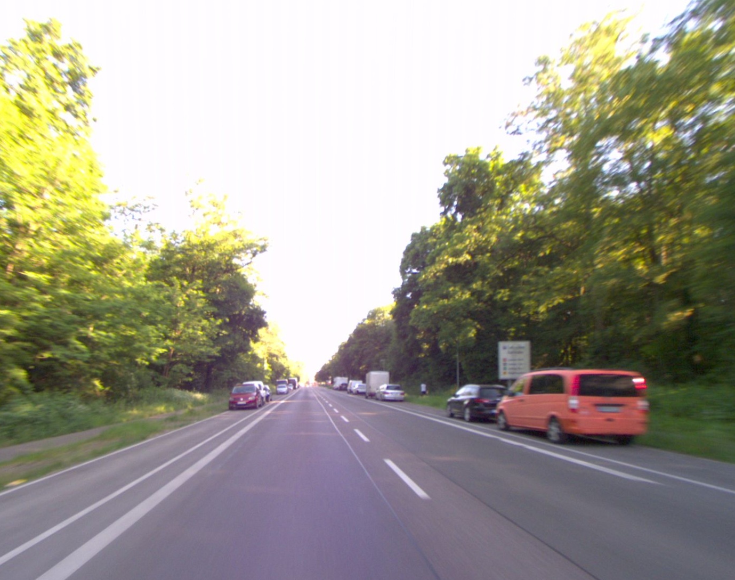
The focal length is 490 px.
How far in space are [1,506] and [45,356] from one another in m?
15.3

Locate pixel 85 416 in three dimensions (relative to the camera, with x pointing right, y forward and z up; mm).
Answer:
(-11447, 17801, -5037)

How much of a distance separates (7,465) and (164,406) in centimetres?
1876

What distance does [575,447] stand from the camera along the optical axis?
12519mm

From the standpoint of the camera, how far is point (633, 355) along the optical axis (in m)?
33.3

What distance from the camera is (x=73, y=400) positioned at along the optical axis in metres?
17.6

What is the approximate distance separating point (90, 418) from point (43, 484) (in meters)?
11.7

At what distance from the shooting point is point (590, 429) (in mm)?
11511

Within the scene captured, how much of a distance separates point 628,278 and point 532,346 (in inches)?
623

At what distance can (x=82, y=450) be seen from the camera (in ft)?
39.3

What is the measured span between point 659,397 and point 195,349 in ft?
100

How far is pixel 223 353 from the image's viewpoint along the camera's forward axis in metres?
43.2

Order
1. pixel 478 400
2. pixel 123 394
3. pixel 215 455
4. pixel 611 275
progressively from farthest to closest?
pixel 123 394, pixel 611 275, pixel 478 400, pixel 215 455

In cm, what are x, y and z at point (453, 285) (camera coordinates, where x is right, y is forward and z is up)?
(690, 4293, 5)

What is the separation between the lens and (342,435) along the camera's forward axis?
45.2 feet

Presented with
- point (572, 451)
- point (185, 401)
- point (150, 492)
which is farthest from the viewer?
point (185, 401)

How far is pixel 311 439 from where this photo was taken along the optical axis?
1297cm

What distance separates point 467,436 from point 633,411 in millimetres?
4093

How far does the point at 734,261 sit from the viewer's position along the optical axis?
13591 millimetres

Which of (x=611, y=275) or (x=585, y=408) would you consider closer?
(x=585, y=408)

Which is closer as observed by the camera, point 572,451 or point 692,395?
point 572,451

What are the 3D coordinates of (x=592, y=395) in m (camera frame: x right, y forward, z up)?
(5.11, 11.65, -2.52)

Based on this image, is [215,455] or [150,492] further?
[215,455]
